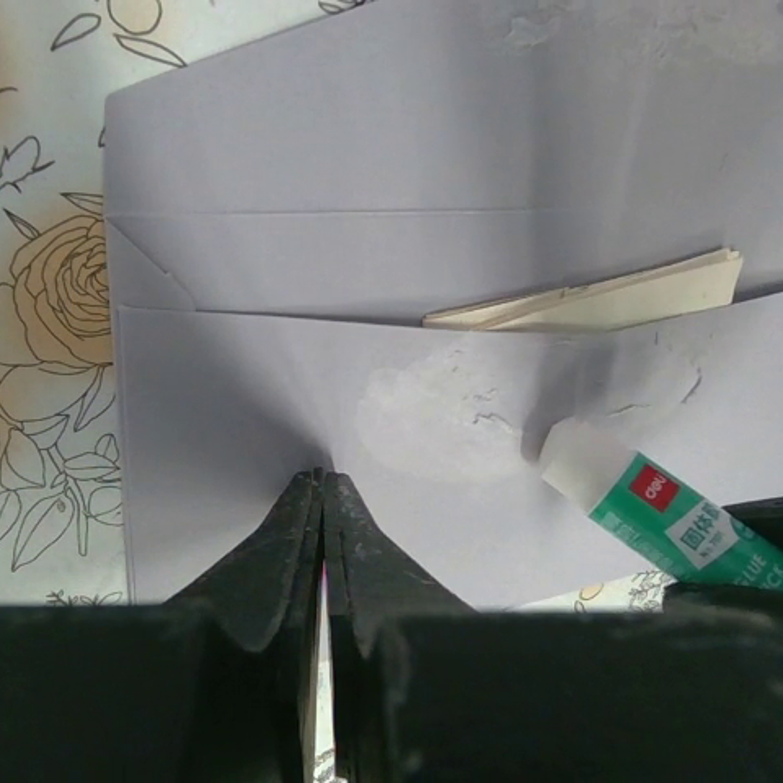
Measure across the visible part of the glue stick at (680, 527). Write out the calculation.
Actual size ≈ 1.8 cm
Opposite edges: (654, 565), (702, 497)
Apparent size = √((702 − 654)² + (565 − 497)²) = 83 px
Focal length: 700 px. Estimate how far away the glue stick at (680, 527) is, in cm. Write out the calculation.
Depth = focal length × actual size ÷ apparent size = 700 × 1.8 ÷ 83 = 15.2 cm
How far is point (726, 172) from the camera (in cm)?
16.6
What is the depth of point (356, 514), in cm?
11.4
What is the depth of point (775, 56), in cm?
15.8
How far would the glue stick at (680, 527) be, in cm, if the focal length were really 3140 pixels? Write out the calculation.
Depth = focal length × actual size ÷ apparent size = 3140 × 1.8 ÷ 83 = 68.1 cm
